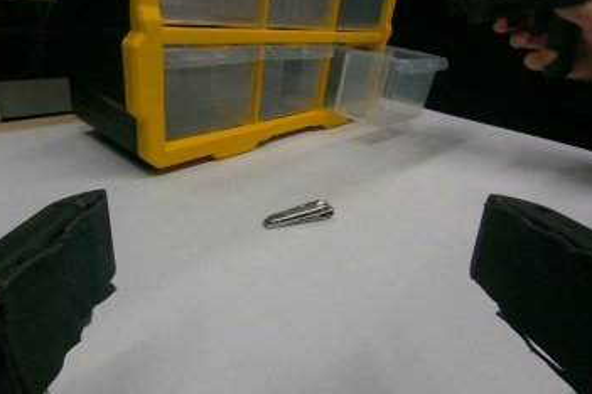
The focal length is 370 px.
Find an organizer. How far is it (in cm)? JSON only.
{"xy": [211, 69], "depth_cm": 33.3}
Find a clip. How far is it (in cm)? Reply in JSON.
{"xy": [316, 211], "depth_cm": 28.1}
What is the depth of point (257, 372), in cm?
16.3
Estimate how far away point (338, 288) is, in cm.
21.6
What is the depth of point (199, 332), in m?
0.179
